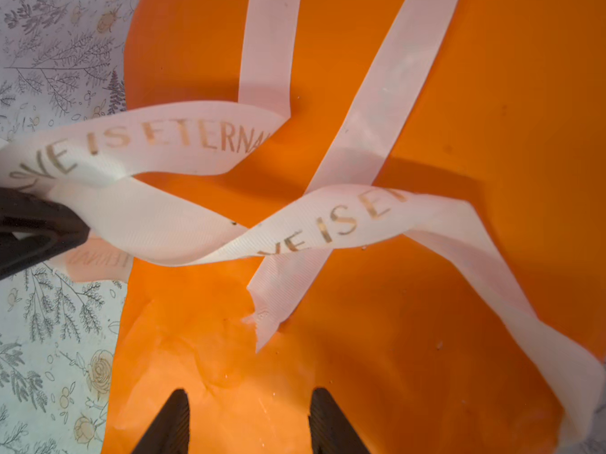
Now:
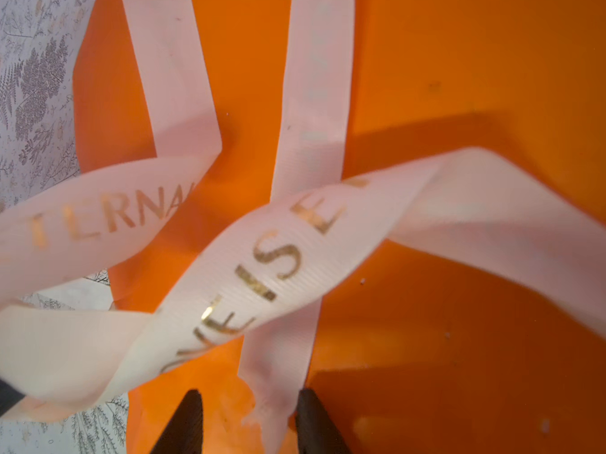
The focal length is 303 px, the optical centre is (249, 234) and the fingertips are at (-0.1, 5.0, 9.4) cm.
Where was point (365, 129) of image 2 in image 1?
[398, 156]
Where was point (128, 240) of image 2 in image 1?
[227, 159]
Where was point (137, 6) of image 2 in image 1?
out of view
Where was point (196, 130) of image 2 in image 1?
[271, 95]
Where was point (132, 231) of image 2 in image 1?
[231, 154]
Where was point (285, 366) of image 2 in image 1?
[287, 290]
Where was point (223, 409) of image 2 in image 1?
[224, 310]
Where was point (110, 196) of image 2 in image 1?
[226, 123]
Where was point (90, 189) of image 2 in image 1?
[214, 112]
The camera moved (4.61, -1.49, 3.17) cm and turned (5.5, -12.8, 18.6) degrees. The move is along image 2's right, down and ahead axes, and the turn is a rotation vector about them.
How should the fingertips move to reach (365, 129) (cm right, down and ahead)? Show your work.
In image 1: (398, 156)
Lens distortion: small
With the camera's turn undone = (398, 156) rotated by (-5.5, 12.8, -18.6) degrees = (453, 118)
Parallax in x = 453 - 365 = 88 px
Pixels from centre = 453 - 249 = 204 px
Depth = (focal length × move right - pixels from centre × move ahead) / parallax = (303 × 4.61 - 204 × 3.17) / 88 = (1396.83 - 646.68) / 88 = 750.15 / 88 = 8.5 cm
Right of the camera ≈ 3.3 cm
Down from the camera ≈ -2.8 cm
From the fingertips = (right, down, depth) - fingertips = (3.3, -2.8, 8.5) - (-0.1, 5.0, 9.4) = (3.4, -7.8, -0.9) cm
Is that point where the fingertips would close? no
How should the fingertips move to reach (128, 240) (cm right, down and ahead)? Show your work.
In image 1: (227, 159)
Lens distortion: small
With the camera's turn undone = (227, 159) rotated by (-5.5, 12.8, -18.6) degrees = (276, 189)
Parallax in x = 276 - 128 = 148 px
Pixels from centre = 276 - 249 = 27 px
Depth = (focal length × move right - pixels from centre × move ahead) / parallax = (303 × 4.61 - 27 × 3.17) / 148 = (1396.83 - 85.59) / 148 = 1311.24 / 148 = 8.9 cm
Right of the camera = (x - centre x) × depth / focal length = (128 - 249) × 8.9 / 303 = -3.6 cm
Down from the camera = (y - centre y) × depth / focal length = (240 - 234) × 8.9 / 303 = 0.2 cm
From the fingertips = (right, down, depth) - fingertips = (-3.6, 0.2, 8.9) - (-0.1, 5.0, 9.4) = (-3.5, -4.8, -0.5) cm
Is that point where the fingertips would close? no
